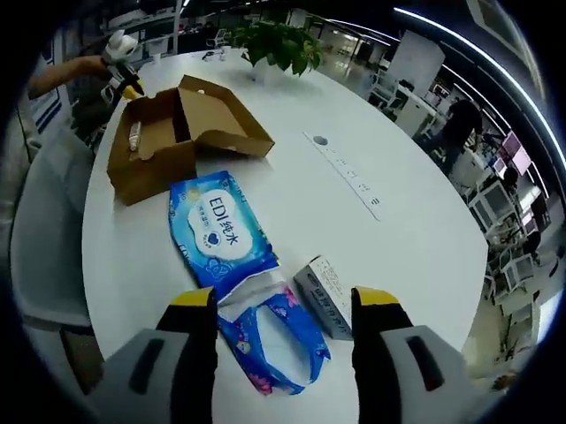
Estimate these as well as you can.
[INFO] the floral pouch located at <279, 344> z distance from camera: 15.2 centimeters
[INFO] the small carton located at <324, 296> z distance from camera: 19.6 centimeters
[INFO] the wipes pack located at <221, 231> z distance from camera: 23.5 centimeters
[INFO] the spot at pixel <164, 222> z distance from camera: 25.7 centimeters
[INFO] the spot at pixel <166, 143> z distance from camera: 35.2 centimeters
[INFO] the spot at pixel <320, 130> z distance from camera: 50.0 centimeters
